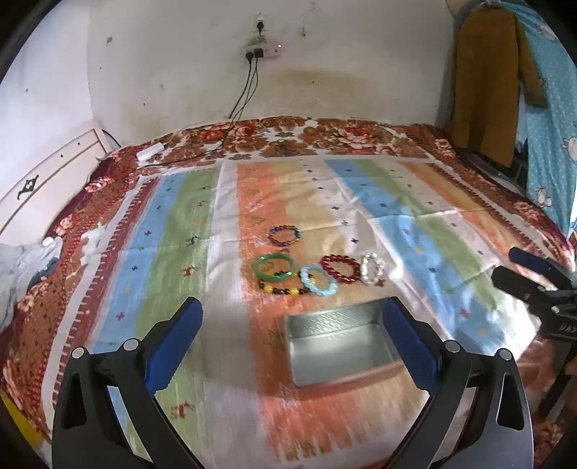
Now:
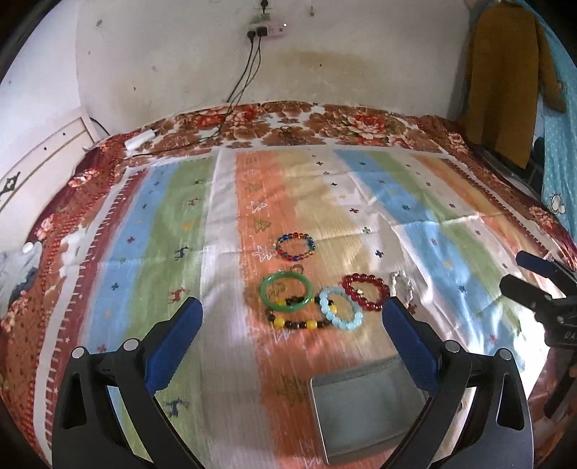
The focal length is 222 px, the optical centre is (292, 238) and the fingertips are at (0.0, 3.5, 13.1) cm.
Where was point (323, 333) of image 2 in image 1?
[303, 297]
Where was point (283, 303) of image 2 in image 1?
[272, 275]
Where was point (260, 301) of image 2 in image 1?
[254, 274]
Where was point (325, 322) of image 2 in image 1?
[305, 289]
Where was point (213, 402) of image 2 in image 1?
[211, 348]
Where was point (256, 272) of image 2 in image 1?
[252, 254]
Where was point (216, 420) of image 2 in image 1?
[212, 362]
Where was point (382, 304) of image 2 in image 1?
[353, 278]
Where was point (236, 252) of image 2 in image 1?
[236, 240]
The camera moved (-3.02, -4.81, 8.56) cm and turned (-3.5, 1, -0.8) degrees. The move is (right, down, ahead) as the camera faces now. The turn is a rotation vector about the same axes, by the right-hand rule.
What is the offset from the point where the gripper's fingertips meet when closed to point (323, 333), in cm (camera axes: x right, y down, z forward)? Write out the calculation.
In image 1: (303, 297)
Lens distortion: too large to triangulate
Estimated depth ≈ 26.6 cm
Right of the camera ≈ 4.0 cm
Down from the camera ≈ 12.2 cm
Offset = (right, down, depth) − fingertips = (4.0, 12.2, 26.6) − (0.0, 3.5, 13.1) = (4.0, 8.7, 13.5) cm
Between the fingers? no
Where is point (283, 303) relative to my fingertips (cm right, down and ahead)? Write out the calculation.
In image 1: (272, 275)
Lens distortion: small
Without the rotation = (272, 275) rotated by (3.5, -1, 0.8) degrees = (268, 261)
Disparity in y = 261 − 303 = -42 px
Pixels from centre = 261 − 238 = 23 px
Depth = (focal length × move down − pixels from centre × move ahead) / disparity = (222 × (-4.81) − 23 × 8.56) / (-42) = (-1067.82 − 196.88) / (-42) = -1264.7 / (-42) = 30.1 cm
Right of the camera ≈ -1.2 cm
Down from the camera ≈ 9.1 cm
Offset = (right, down, depth) − fingertips = (-1.2, 9.1, 30.1) − (0.0, 3.5, 13.1) = (-1.2, 5.6, 17.0) cm
Between the fingers? no
